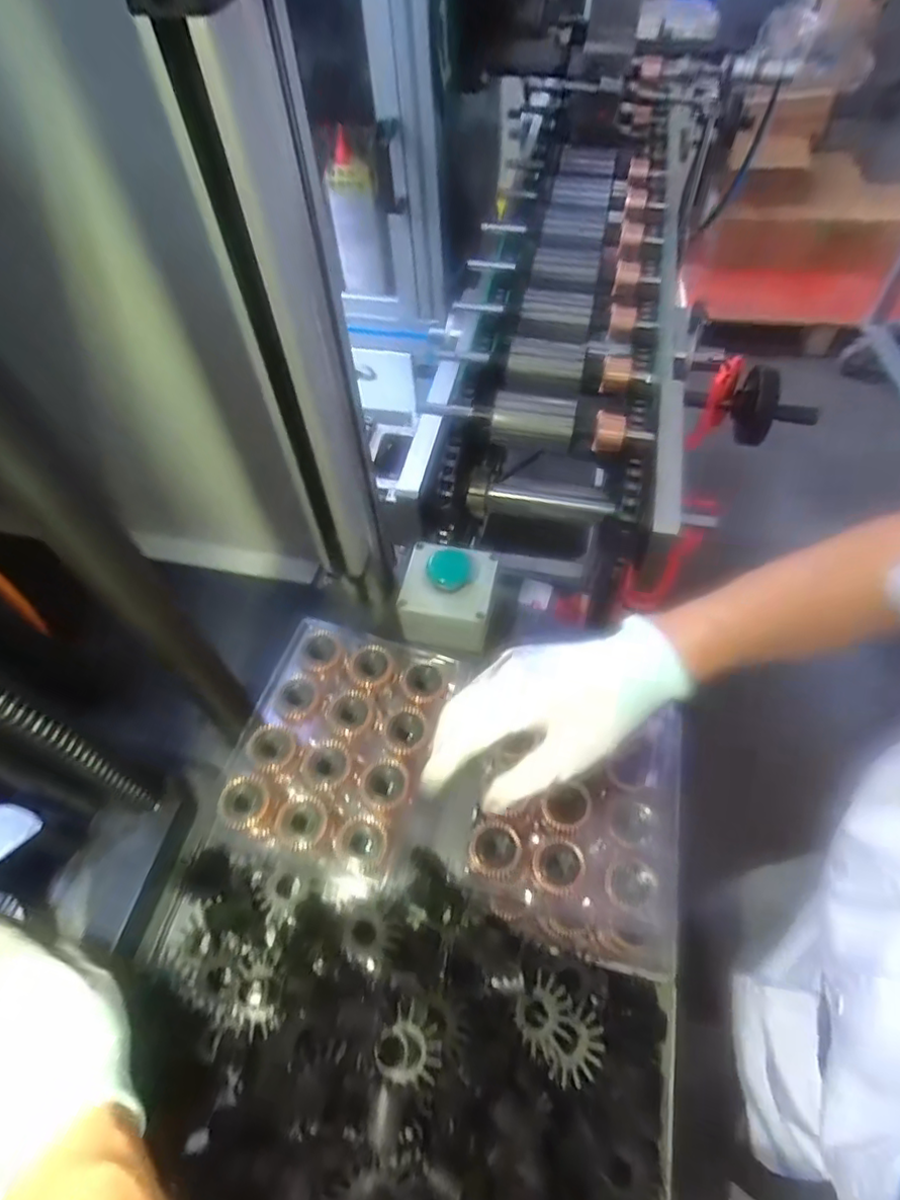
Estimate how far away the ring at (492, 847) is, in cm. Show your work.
Edges: (495, 823), (496, 880)
True size ≈ 4.1 cm
Size in pixels = √((496 - 495)² + (880 - 823)²) = 57 px
Focal length ≈ 620 px
Depth = focal length × true size / size in pixels = 620 × 4.1 / 57 = 44.6 cm
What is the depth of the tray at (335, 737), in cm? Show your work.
Edges: (368, 636), (302, 867)
True size ≈ 19.0 cm
Size in pixels = √((368 - 302)² + (867 - 636)²) = 240 px
Depth = focal length × true size / size in pixels = 620 × 19.0 / 240 = 49.1 cm
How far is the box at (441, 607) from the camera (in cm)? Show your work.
Edges: (455, 548), (438, 650)
True size ≈ 9.3 cm
Size in pixels = √((455 - 438)² + (650 - 548)²) = 103 px
Depth = focal length × true size / size in pixels = 620 × 9.3 / 103 = 56.0 cm
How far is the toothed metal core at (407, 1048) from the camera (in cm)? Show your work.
Edges: (412, 998), (412, 1086)
True size ≈ 5.3 cm
Size in pixels = 1086 - 998 = 88 px
Depth = focal length × true size / size in pixels = 620 × 5.3 / 88 = 37.3 cm
